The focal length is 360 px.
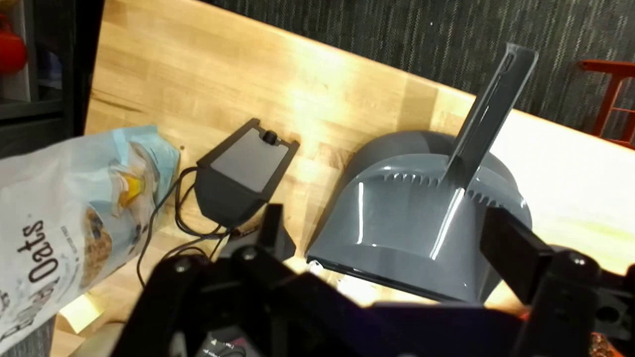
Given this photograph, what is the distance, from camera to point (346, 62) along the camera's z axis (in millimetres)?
412

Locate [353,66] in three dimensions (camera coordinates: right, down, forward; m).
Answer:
(0.041, -0.128, 0.412)

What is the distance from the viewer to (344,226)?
45.0 cm

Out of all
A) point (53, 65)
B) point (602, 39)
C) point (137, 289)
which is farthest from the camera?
point (602, 39)

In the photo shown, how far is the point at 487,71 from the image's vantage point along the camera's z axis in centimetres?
136.1

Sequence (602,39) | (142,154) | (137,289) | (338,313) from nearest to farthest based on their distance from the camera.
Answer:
(338,313)
(142,154)
(137,289)
(602,39)

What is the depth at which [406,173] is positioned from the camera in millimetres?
361

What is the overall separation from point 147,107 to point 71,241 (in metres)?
0.200

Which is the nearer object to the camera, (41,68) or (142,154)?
(142,154)

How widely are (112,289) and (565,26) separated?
5.199 ft

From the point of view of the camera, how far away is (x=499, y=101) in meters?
0.329

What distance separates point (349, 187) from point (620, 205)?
13.12 inches

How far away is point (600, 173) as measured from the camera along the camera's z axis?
42.6 cm

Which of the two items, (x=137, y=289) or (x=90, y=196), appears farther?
(x=137, y=289)

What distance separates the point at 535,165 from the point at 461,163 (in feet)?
0.421

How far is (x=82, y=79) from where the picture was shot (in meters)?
0.668

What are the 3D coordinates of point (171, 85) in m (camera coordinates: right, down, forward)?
(-0.173, -0.111, 0.430)

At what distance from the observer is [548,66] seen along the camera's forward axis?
1.345 m

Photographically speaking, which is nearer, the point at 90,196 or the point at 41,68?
the point at 90,196

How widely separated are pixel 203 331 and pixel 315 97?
1.135 feet

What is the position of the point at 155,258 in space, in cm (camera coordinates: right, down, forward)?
(-22.1, 10.8, 49.4)

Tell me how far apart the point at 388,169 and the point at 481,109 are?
10.1cm

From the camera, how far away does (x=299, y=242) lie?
47.1 cm
